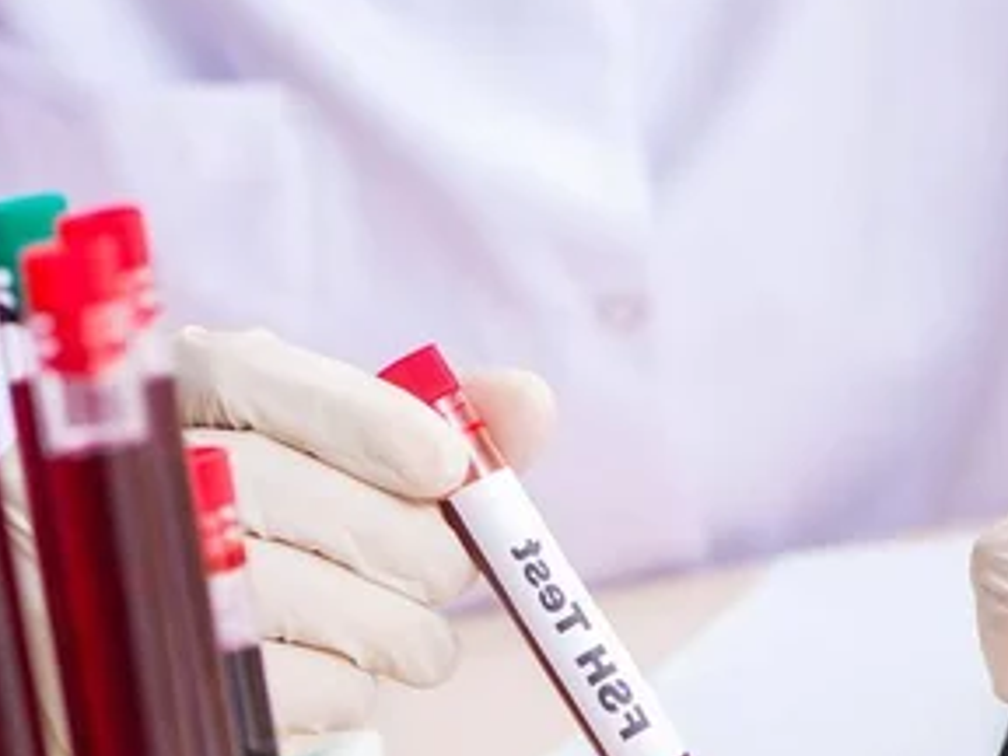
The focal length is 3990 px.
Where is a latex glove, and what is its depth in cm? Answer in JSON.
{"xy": [344, 512], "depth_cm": 78.4}
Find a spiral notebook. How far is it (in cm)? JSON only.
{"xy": [852, 750], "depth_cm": 75.7}
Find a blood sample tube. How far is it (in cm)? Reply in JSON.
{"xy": [131, 673], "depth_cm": 58.5}
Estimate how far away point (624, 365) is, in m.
1.00
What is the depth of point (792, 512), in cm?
105.3
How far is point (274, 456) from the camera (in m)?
0.79
